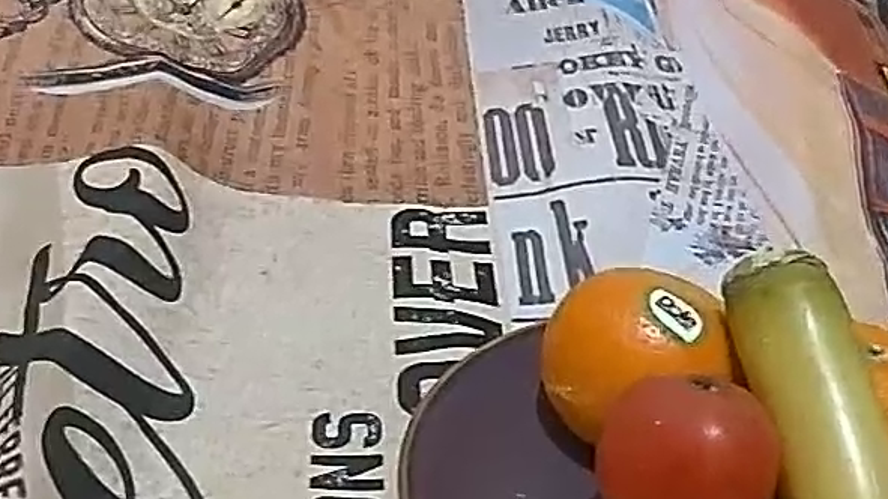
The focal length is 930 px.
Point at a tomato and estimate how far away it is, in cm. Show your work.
Location: (690, 457)
Endpoints: (592, 453), (778, 475)
Apparent span = √((778 - 592)² + (475 - 453)²) = 187 px
Physical span ≈ 4.9 cm
Depth = focal length · physical span / apparent span = 930 · 4.9 / 187 = 24.4 cm
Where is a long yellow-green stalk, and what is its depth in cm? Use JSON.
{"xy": [833, 465], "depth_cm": 23.5}
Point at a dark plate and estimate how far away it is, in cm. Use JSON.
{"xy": [462, 495], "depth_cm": 26.6}
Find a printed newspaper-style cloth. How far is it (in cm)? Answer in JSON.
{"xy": [71, 390], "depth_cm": 26.8}
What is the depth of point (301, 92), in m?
0.42
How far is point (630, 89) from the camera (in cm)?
44.6
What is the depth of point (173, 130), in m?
0.37
